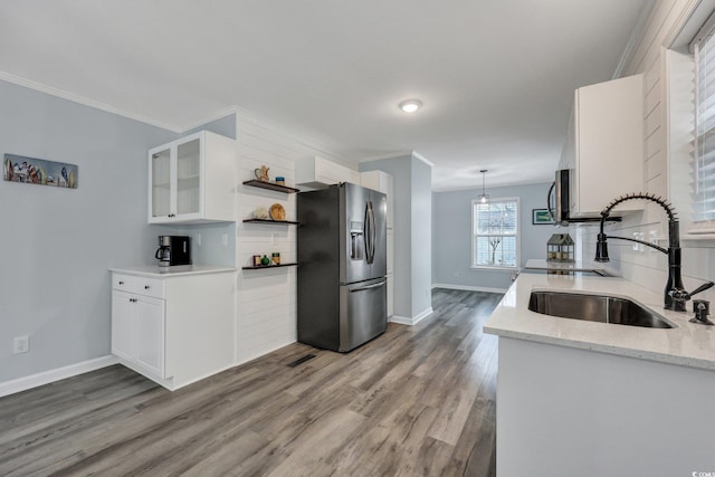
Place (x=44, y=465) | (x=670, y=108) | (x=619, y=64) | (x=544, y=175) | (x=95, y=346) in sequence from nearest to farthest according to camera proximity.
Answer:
(x=670, y=108)
(x=44, y=465)
(x=619, y=64)
(x=95, y=346)
(x=544, y=175)

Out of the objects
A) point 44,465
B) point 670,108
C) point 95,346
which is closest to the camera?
point 670,108

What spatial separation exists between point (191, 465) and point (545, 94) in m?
3.78

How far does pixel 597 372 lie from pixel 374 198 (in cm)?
303

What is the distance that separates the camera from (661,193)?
1.47m

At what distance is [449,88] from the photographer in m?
2.60

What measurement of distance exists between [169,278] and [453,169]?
4739mm

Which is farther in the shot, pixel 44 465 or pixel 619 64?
pixel 619 64

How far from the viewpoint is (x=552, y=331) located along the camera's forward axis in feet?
3.32

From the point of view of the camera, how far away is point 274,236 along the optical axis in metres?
3.39

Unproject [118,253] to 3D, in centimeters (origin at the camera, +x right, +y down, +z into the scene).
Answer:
(-242, 15, 304)

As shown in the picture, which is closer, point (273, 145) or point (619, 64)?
point (619, 64)

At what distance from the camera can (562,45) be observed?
6.65ft

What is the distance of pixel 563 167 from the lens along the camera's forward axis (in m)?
3.13

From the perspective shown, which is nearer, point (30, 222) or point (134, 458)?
point (134, 458)

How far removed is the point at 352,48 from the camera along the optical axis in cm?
207

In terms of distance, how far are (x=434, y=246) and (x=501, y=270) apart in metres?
1.66

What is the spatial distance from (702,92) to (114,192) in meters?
4.27

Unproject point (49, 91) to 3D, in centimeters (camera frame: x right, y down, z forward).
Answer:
(-267, -128, 260)

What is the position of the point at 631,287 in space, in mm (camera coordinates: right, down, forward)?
(1679, 301, 1836)

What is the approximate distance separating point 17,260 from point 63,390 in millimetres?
1123

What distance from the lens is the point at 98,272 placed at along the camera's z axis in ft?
9.50

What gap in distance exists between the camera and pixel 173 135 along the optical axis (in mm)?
3475
